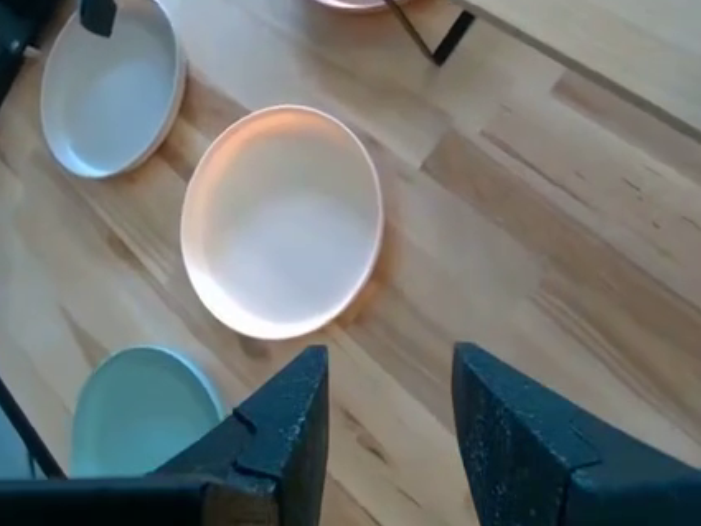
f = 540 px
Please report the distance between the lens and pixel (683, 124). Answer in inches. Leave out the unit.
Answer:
8.1
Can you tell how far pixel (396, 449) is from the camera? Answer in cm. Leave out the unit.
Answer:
39.3
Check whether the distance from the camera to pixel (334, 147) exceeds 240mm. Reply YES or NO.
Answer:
YES
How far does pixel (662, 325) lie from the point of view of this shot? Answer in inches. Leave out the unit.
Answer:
13.0
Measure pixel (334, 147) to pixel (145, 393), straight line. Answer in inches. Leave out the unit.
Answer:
11.2
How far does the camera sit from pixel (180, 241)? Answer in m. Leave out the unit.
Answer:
0.491
